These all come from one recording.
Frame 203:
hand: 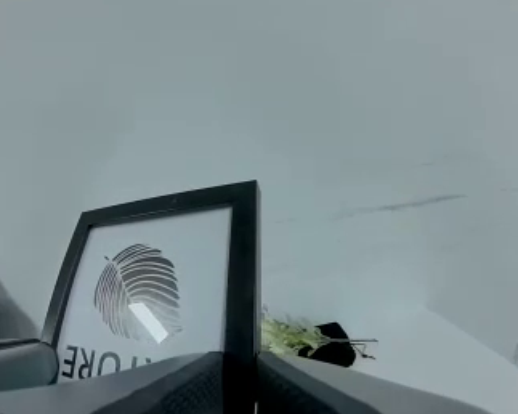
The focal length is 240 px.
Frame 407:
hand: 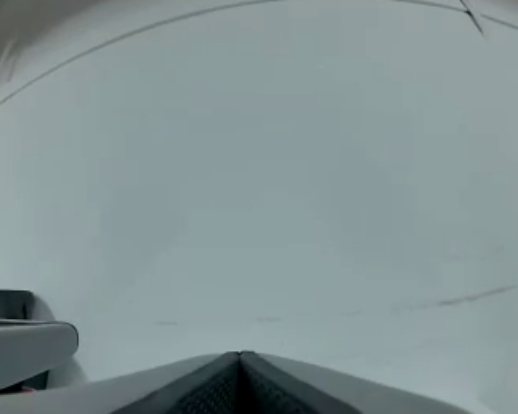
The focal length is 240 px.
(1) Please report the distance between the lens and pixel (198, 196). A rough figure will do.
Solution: 65 cm
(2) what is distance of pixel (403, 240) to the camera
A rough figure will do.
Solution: 57 cm
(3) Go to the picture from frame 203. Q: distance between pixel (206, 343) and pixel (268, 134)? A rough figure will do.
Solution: 51 cm
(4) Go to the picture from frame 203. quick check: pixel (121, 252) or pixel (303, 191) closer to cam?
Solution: pixel (121, 252)
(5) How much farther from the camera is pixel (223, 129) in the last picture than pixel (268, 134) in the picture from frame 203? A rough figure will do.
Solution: 13 cm
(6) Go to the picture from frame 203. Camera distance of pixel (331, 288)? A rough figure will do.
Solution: 58 cm
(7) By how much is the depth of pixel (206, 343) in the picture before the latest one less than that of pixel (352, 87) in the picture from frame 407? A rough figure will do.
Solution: 58 cm
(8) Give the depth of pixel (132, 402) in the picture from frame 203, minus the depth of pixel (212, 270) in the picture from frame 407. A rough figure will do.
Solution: -55 cm
